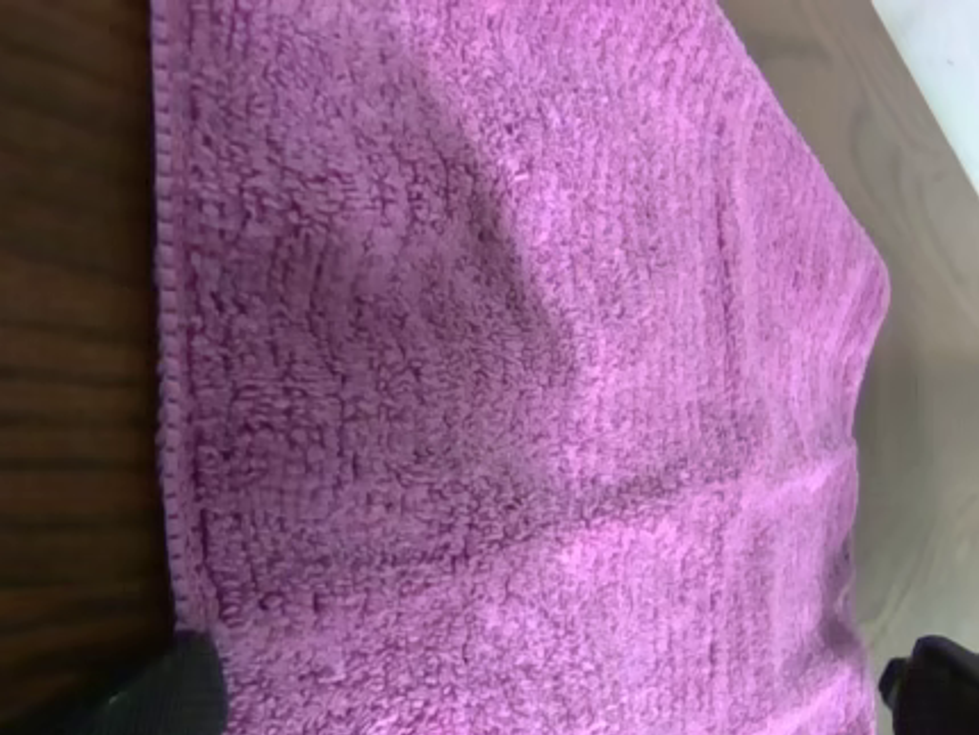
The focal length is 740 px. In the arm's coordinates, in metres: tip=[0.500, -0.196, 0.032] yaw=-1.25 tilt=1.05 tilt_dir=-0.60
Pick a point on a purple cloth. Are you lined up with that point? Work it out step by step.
Purple cloth: at (524, 274)
Where the gripper would land, going straight down: (349, 633)
Offset right in the image ≈ 0.042 m
Offset up in the image ≈ 0.068 m
Image right, in the arm's axes = (cos(yaw), sin(yaw)) = (cos(-1.25), sin(-1.25)) = (0.315, -0.949)
Image up, in the arm's axes = (-sin(yaw), cos(yaw)) = (0.949, 0.315)
Move = offset right · image right + offset up · image up = 0.042 · (0.315, -0.949) + 0.068 · (0.949, 0.315) = (0.078, -0.018) m
Target = tip + move = (0.500, -0.196) + (0.078, -0.018) = (0.578, -0.214) m
Length of the move = √(0.078² + (-0.018)²) = 0.080 m
Lined up (within 0.02 m)? 0.080 ≥ 0.02, so no
